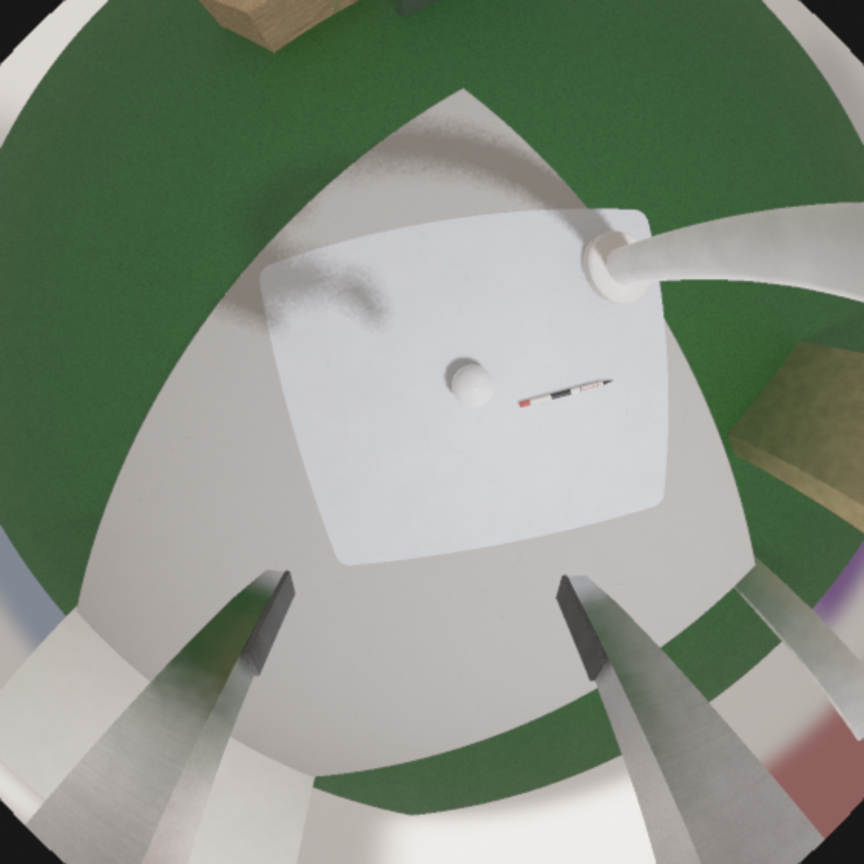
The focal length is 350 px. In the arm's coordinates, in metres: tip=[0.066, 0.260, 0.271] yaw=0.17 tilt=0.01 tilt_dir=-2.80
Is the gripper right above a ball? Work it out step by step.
Ball: at (472, 386)
Where the gripper would land: (431, 397)
Gap right in the image ≈ 0.042 m
Gap up in the image ≈ 0.022 m
Image right, in the arm's axes = (cos(yaw), sin(yaw)) = (cos(0.17), sin(0.17)) = (0.986, 0.169)
Image up, in the arm's axes = (-sin(yaw), cos(yaw)) = (-0.169, 0.986)
Move = gap right × image right + gap up × image up = 0.042 × (0.986, 0.169) + 0.022 × (-0.169, 0.986) = (0.038, 0.029) m
Target = tip + move = (0.066, 0.260) + (0.038, 0.029) = (0.104, 0.289) m
Distance to move = √(0.038² + 0.029²) = 0.048 m
Lined up (within 0.02 m)? 0.048 ≥ 0.02, so no
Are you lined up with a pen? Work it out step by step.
Pen: at (563, 394)
Where the gripper would land: (431, 397)
Gap right in the image ≈ 0.157 m
Gap up in the image ≈ 0.012 m
Image right, in the arm's axes = (cos(yaw), sin(yaw)) = (cos(0.17), sin(0.17)) = (0.986, 0.169)
Image up, in the arm's axes = (-sin(yaw), cos(yaw)) = (-0.169, 0.986)
Move = gap right × image right + gap up × image up = 0.157 × (0.986, 0.169) + 0.012 × (-0.169, 0.986) = (0.153, 0.038) m
Target = tip + move = (0.066, 0.260) + (0.153, 0.038) = (0.219, 0.298) m
Distance to move = √(0.153² + 0.038²) = 0.158 m
Lined up (within 0.02 m)? 0.158 ≥ 0.02, so no
